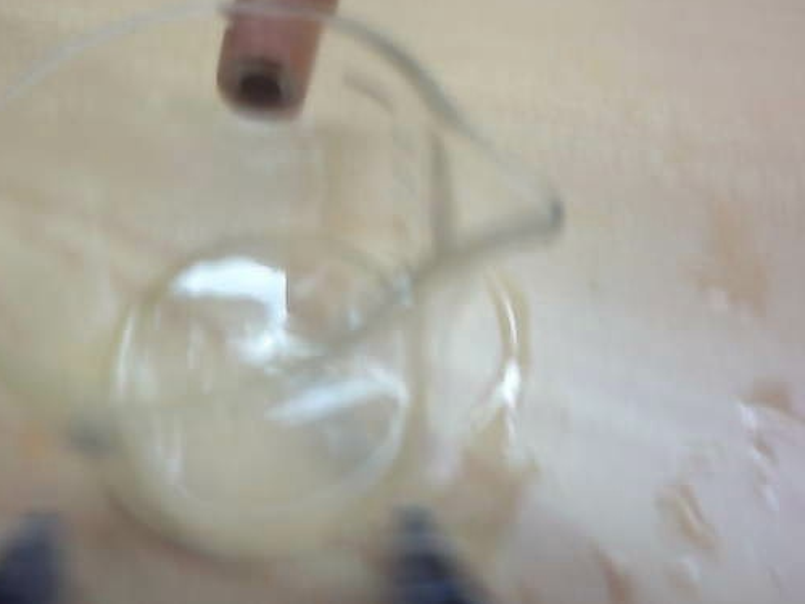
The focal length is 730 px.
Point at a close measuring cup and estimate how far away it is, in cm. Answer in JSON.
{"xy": [216, 287], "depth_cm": 13.4}
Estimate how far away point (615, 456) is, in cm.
10.8
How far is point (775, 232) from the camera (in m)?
0.13
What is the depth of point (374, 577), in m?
0.10
